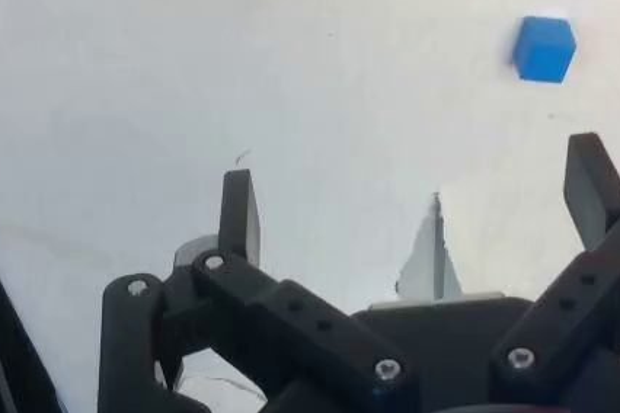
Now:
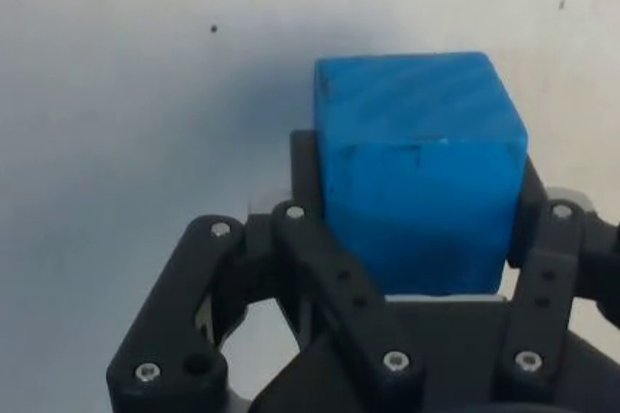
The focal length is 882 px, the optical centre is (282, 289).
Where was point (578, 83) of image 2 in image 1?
out of view
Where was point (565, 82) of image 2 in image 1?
out of view
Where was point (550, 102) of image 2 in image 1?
out of view
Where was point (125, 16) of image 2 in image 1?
out of view
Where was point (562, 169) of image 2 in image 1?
out of view
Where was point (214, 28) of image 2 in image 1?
out of view
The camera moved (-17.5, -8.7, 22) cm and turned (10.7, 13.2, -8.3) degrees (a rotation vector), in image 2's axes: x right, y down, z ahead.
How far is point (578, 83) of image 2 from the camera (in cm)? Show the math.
In image 1: out of view, so can't triangulate
Depth by eye ≈ 31.9 cm
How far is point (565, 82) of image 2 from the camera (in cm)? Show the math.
In image 1: out of view, so can't triangulate
Depth by eye ≈ 31.9 cm
